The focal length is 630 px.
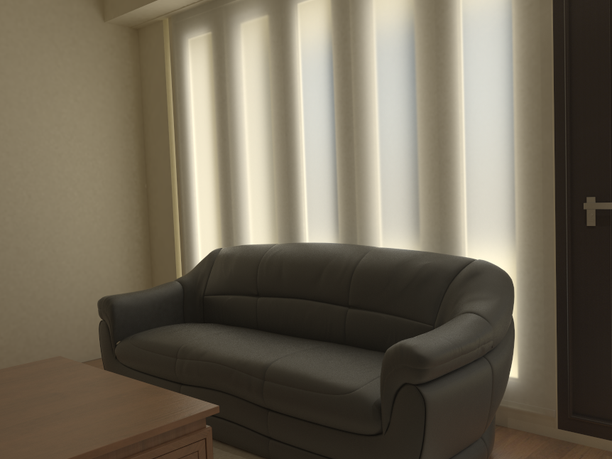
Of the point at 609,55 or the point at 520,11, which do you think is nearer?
the point at 609,55

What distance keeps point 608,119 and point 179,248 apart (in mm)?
3257

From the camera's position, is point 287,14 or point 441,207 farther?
point 287,14

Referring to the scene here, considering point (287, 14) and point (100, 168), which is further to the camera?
point (100, 168)

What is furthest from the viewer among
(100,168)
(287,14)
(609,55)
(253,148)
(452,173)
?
(100,168)

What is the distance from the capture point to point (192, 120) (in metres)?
4.67

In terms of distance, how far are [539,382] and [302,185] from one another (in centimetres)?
179

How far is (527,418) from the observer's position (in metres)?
3.11

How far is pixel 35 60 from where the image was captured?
4467mm

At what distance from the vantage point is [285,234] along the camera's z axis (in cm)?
410

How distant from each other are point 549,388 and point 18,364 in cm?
348

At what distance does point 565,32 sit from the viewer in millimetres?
2869

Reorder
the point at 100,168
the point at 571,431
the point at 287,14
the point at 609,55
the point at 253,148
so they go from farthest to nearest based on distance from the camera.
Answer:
the point at 100,168, the point at 253,148, the point at 287,14, the point at 571,431, the point at 609,55

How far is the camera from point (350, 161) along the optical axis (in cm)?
371

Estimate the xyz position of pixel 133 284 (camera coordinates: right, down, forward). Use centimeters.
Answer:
(-140, 45, 508)

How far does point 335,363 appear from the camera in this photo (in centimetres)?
277

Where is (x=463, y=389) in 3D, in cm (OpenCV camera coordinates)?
(61, 62, 245)

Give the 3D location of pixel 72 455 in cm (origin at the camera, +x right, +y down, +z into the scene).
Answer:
(-68, 66, 181)

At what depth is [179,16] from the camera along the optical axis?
4.68 metres

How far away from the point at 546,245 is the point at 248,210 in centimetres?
205

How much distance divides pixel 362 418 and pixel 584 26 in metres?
1.96

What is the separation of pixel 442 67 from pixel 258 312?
1685 mm

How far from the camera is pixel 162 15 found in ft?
15.6
